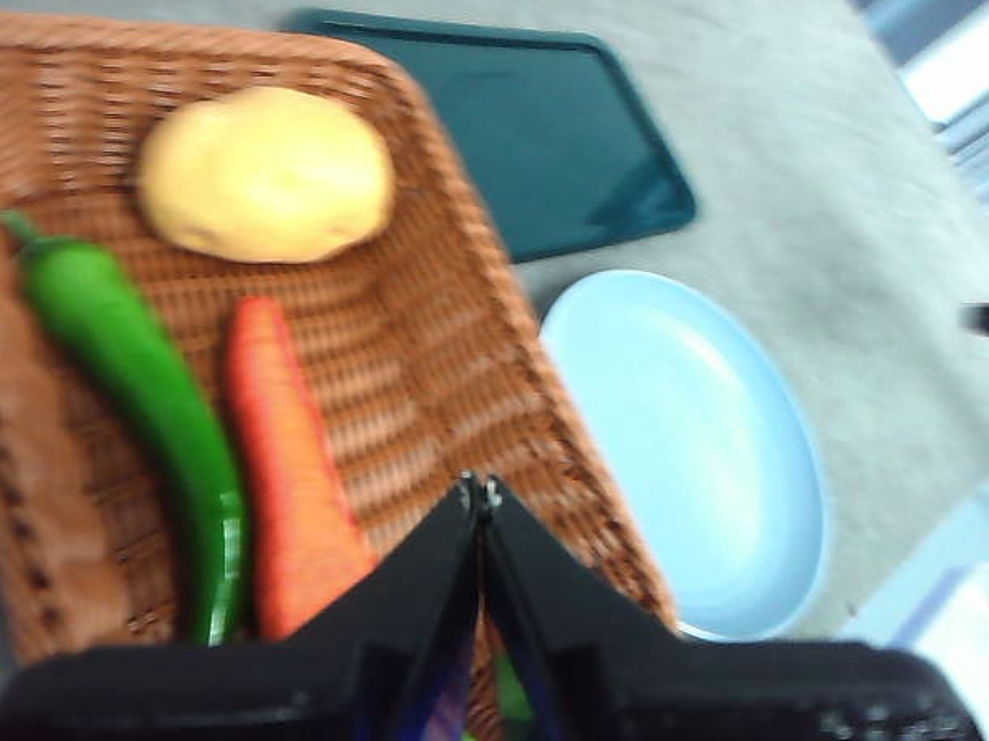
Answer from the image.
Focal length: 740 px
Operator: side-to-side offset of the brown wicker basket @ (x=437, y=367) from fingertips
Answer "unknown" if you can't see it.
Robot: left 1.9 cm
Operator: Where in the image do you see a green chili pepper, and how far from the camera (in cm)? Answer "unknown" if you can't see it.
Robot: (x=142, y=393), 23.5 cm
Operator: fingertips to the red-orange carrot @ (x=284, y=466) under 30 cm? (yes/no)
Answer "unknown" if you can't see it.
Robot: yes
